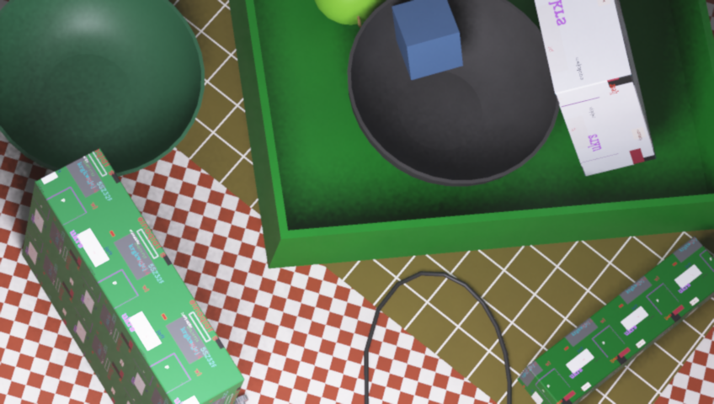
Operator: what depth is the cube at pixel (427, 37) at
A) 681 cm B) 240 cm C) 404 cm
Robot: B
Operator: Between the bowl at pixel (98, 80) and the cube at pixel (427, 37), what's the distance?
A) 52 cm B) 15 cm C) 28 cm
Robot: C
Operator: How far is the bowl at pixel (98, 80) from where the picture was taken?
A) 524 cm B) 52 cm C) 112 cm D) 242 cm
Robot: D
Operator: What's the depth to the spot at pixel (79, 185)?
A) 431 cm B) 221 cm C) 113 cm
Robot: B
Operator: Please report the distance between the lens and the spot at pixel (523, 250).
A) 908 cm B) 471 cm C) 244 cm
Robot: C
Operator: depth from camera for the spot at pixel (607, 33)
A) 139 cm B) 230 cm
Robot: B
Operator: The spot at pixel (407, 219) — depth?
A) 479 cm B) 243 cm
Robot: B
Operator: Check whether the distance from the camera to the spot at pixel (268, 73) exceeds 560 cm.
A) No B) Yes
Robot: A
